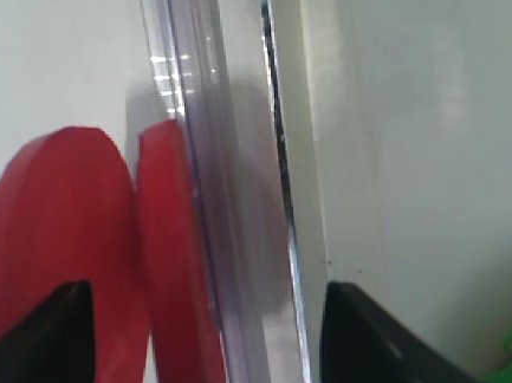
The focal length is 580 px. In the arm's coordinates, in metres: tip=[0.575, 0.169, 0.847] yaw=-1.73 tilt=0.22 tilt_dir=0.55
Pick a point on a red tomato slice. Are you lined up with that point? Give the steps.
Red tomato slice: pixel (60, 218)
Going straight down, the gripper lands at: (207, 306)
Offset right in the picture ≈ -0.031 m
Offset up in the picture ≈ 0.018 m
Picture right, in the arm's axes = (cos(yaw), sin(yaw)) = (cos(-1.73), sin(-1.73)) = (-0.159, -0.987)
Picture up, in the arm's axes = (-sin(yaw), cos(yaw)) = (0.987, -0.159)
Move = offset right × picture right + offset up × picture up = -0.031 × (-0.159, -0.987) + 0.018 × (0.987, -0.159) = (0.023, 0.028) m
Goal = tip + move = (0.575, 0.169) + (0.023, 0.028) = (0.598, 0.197) m
Length of the move = √(0.023² + 0.028²) = 0.036 m
Lined up (within 0.02 m)? 0.036 ≥ 0.02, so no
